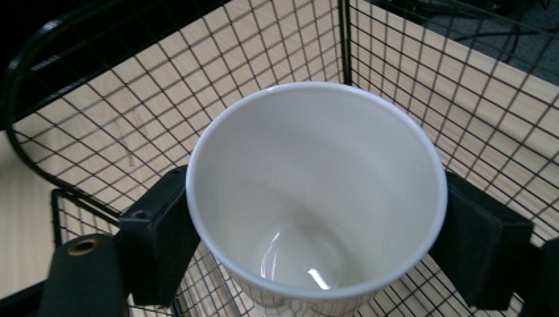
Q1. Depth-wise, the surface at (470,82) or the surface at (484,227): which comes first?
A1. surface at (484,227)

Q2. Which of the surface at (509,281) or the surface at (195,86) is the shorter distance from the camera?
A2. surface at (509,281)

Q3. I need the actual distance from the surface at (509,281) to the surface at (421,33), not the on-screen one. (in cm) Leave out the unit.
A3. 30.7

